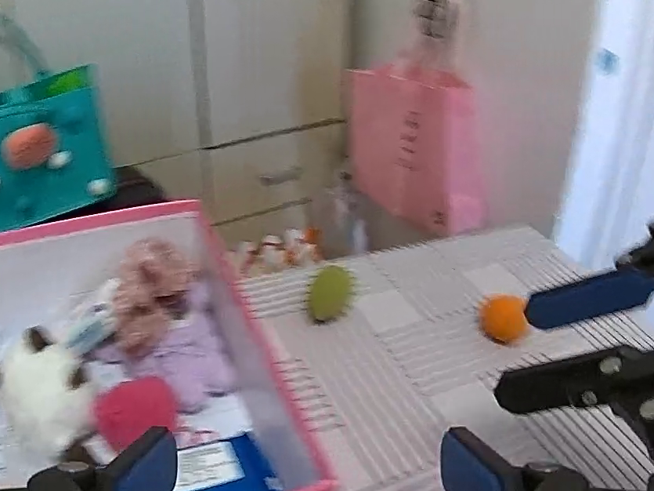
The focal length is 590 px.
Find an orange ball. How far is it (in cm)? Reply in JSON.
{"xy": [504, 319], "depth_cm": 48.5}
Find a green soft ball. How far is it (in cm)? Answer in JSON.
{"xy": [331, 293], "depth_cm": 51.0}
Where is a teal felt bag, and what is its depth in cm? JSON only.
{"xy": [18, 162], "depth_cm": 80.2}
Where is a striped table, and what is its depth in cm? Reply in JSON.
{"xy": [413, 445], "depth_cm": 40.8}
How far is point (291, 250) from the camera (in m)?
1.374
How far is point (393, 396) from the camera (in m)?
0.448
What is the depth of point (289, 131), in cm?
128.6
